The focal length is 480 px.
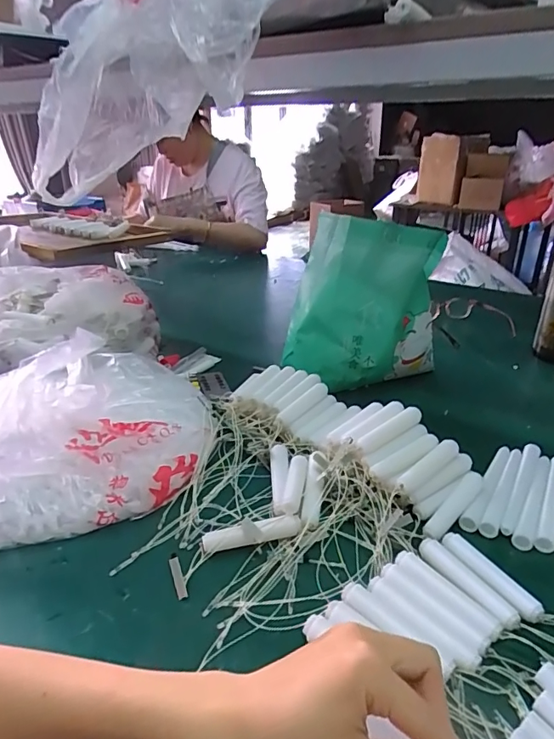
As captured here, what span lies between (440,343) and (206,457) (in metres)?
0.469

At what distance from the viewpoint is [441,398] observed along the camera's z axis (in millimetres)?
686

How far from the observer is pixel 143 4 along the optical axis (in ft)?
1.585

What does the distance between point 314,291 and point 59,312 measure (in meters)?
0.370

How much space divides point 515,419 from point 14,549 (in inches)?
23.31

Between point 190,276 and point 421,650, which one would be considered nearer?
point 421,650

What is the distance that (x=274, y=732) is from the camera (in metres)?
0.225

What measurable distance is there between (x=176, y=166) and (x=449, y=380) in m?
1.181

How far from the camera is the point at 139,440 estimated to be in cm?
52.1

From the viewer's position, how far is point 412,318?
66.7cm

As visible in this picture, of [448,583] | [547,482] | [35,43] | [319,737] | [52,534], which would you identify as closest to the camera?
[319,737]

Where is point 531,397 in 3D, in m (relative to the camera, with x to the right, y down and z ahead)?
(0.364, 0.041, 0.691)

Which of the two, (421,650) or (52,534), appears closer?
(421,650)

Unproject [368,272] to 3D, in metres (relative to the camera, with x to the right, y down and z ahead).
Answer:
(0.116, -0.124, 0.616)

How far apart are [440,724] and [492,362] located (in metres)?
0.649

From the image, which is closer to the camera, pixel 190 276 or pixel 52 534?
pixel 52 534

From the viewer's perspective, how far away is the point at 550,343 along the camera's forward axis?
782 mm

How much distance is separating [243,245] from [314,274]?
884 mm

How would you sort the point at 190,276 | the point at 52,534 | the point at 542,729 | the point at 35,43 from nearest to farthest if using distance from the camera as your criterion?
the point at 542,729 < the point at 52,534 < the point at 35,43 < the point at 190,276

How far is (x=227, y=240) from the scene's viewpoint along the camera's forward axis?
150.0cm

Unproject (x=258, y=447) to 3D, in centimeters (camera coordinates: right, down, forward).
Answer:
(-2.1, 9.1, 56.4)

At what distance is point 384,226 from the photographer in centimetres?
59.4

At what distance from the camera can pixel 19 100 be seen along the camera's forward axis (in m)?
0.725
